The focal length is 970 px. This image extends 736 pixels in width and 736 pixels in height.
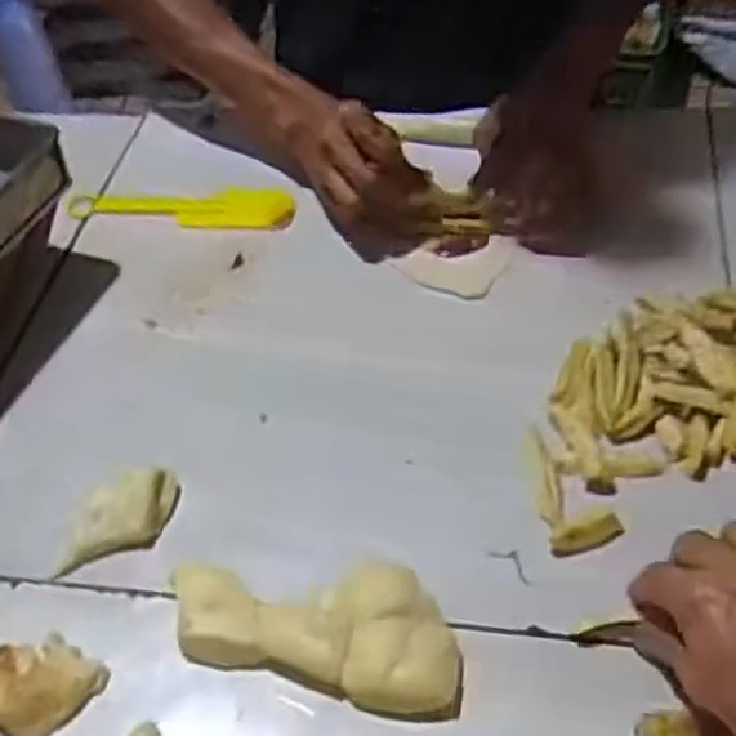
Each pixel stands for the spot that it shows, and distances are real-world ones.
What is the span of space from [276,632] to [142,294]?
1.041ft

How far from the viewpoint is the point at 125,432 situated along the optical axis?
0.62m

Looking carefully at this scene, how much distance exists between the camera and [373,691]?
1.610 ft

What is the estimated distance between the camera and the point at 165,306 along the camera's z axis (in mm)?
720

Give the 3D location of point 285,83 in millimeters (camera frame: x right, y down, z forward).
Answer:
(-67, -231, 784)

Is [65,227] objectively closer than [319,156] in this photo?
No

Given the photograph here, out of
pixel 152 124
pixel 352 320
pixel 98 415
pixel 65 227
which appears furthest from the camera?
pixel 152 124

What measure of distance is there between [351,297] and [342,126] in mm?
125

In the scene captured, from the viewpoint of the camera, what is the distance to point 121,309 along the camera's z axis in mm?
717

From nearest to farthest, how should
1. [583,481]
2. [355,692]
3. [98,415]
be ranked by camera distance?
[355,692], [583,481], [98,415]

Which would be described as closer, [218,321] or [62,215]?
[218,321]

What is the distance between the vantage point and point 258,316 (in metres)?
0.71

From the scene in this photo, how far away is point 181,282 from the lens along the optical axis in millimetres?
738

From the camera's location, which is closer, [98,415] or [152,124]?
[98,415]

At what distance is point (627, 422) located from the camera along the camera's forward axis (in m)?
0.59

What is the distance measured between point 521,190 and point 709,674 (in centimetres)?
42.6

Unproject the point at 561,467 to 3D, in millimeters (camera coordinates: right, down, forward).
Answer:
(116, 59, 581)

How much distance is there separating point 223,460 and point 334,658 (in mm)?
166

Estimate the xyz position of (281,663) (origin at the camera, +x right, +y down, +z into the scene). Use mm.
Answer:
(-45, 153, 503)

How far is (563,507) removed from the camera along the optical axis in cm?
56.4

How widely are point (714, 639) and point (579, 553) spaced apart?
0.13 meters

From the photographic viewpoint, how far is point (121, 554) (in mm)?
566

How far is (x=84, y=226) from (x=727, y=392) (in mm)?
514
